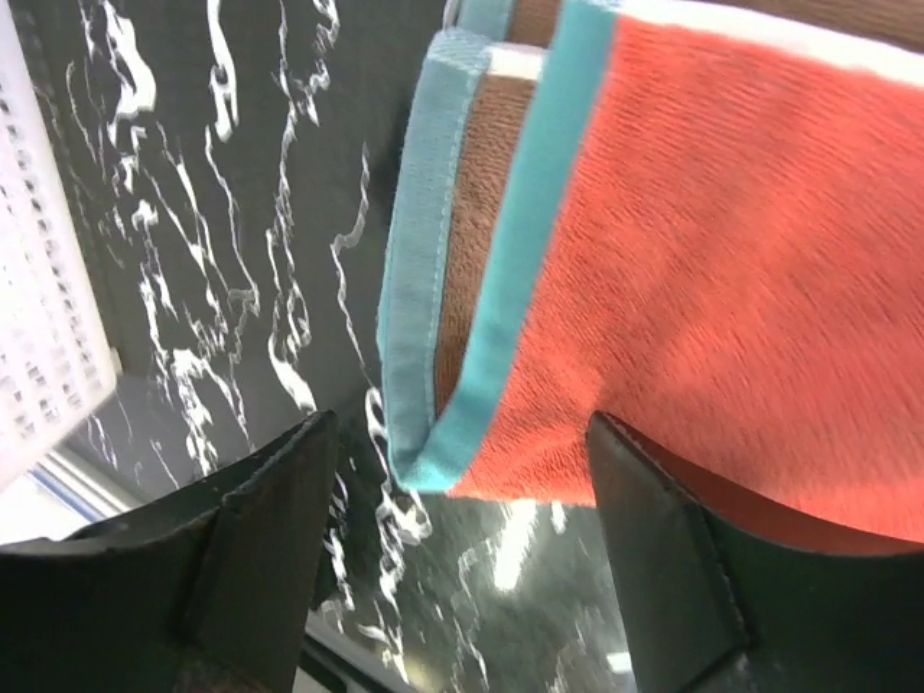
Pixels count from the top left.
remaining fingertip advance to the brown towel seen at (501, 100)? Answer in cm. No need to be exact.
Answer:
about 4 centimeters
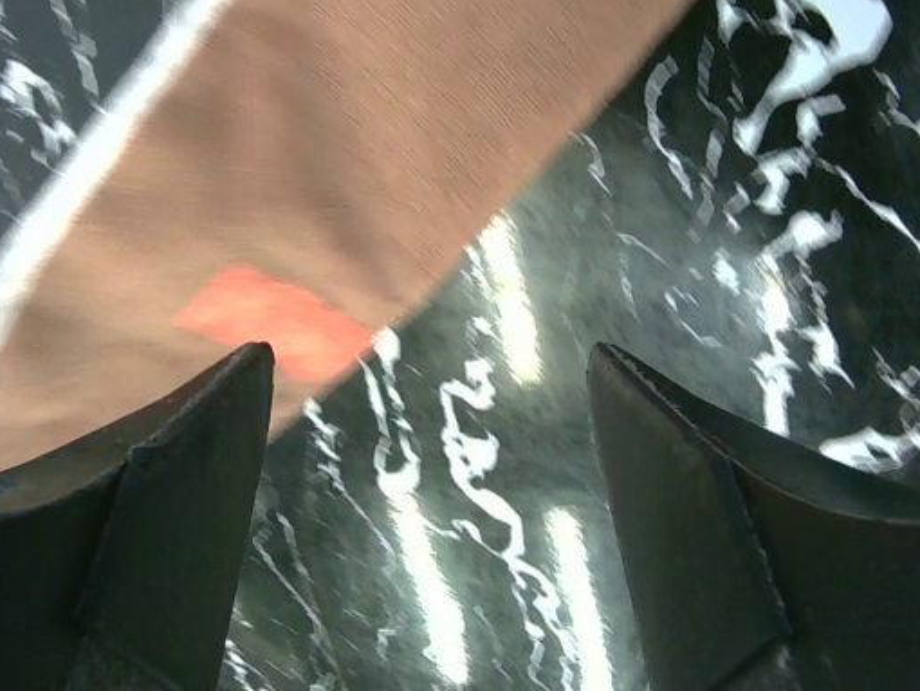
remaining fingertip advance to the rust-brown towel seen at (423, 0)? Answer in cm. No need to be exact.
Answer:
about 13 centimeters
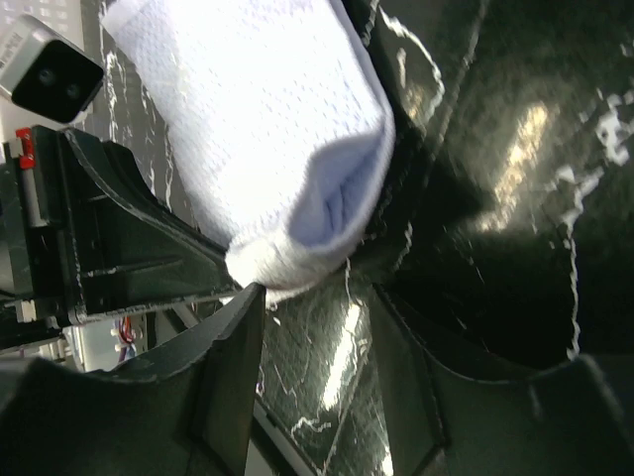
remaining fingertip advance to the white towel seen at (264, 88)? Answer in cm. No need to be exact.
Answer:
about 8 centimeters
